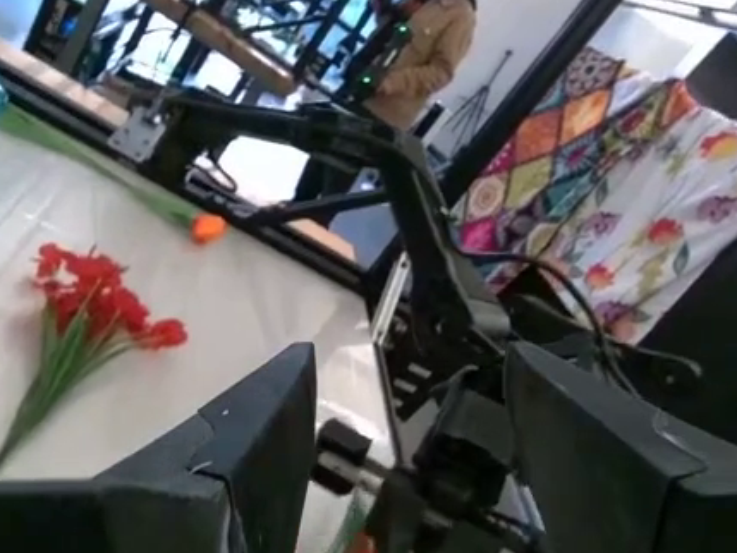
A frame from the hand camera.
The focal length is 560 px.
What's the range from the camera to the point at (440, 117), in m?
It's about 4.606 m away.
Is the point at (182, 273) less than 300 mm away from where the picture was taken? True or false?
false
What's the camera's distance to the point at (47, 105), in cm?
Roughly 73.2 cm.
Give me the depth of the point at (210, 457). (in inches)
Around 2.5 in.
